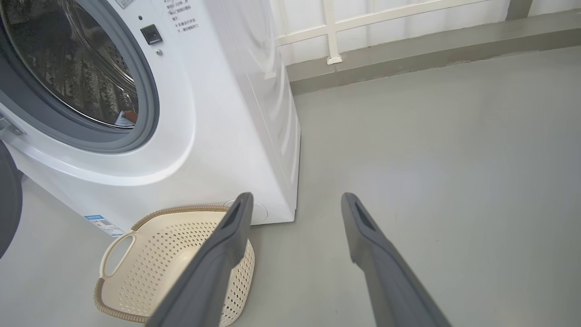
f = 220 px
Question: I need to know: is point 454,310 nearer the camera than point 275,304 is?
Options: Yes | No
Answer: Yes

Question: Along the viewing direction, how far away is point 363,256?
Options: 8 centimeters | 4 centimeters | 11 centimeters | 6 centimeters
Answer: 8 centimeters

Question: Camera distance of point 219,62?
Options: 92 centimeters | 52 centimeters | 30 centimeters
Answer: 30 centimeters

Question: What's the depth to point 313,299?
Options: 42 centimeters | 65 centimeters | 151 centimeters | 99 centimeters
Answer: 42 centimeters

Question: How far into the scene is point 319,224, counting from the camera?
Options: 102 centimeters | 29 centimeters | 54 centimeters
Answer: 54 centimeters

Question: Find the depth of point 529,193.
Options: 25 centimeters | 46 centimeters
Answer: 46 centimeters

